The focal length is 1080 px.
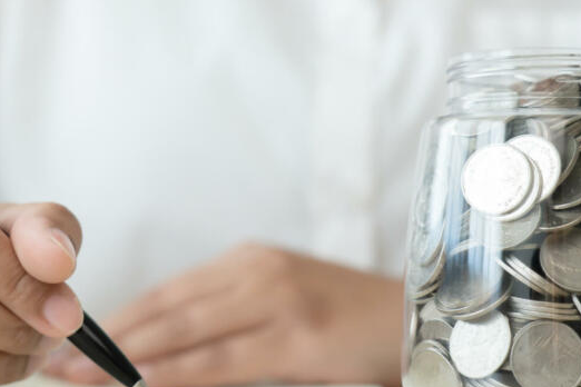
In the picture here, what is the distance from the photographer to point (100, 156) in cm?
95

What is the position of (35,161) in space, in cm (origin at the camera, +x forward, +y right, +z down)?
(99, -24, -3)

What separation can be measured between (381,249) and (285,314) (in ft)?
0.88

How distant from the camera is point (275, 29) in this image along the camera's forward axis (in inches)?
38.0

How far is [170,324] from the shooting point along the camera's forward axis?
68 cm

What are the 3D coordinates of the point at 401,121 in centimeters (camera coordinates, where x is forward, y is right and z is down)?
(95, 10, -6)

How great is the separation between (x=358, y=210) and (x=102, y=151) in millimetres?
233

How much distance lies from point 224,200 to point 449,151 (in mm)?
546

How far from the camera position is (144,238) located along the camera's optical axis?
95cm

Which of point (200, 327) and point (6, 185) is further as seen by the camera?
point (6, 185)

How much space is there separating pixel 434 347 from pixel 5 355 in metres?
0.20

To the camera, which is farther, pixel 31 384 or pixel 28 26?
pixel 28 26

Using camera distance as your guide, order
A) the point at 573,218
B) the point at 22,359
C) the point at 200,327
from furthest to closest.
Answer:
the point at 200,327 > the point at 22,359 > the point at 573,218

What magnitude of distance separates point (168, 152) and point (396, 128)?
0.67 ft

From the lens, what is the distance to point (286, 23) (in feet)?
3.18

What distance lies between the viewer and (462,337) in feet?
1.30

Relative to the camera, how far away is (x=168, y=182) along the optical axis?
3.11 ft

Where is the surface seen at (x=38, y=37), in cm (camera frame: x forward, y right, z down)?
(99, -24, -15)

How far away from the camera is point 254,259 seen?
717mm

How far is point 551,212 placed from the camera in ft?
1.28

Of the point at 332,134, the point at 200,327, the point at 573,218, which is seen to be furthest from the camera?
the point at 332,134

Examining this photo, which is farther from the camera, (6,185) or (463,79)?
(6,185)

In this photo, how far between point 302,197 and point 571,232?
569 millimetres
